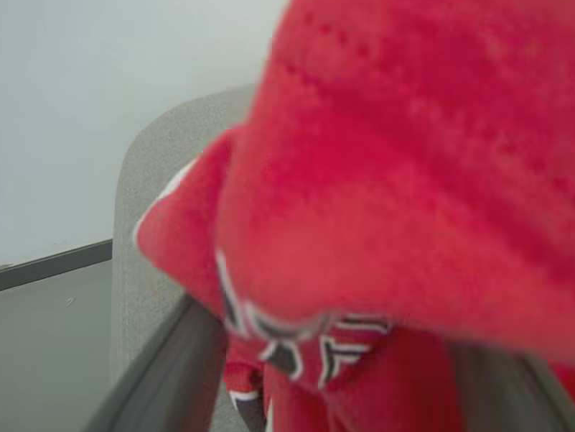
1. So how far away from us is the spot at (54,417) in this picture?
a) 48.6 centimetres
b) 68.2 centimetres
a
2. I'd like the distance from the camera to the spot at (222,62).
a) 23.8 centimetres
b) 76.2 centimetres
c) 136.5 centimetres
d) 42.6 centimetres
d
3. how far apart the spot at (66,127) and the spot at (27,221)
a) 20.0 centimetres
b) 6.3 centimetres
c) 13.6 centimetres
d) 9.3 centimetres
a
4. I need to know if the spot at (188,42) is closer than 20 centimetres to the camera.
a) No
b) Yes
a
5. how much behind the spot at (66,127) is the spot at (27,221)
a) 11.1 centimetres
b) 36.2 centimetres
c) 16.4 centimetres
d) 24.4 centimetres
a
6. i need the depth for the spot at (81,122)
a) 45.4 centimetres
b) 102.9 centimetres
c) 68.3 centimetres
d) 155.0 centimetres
a
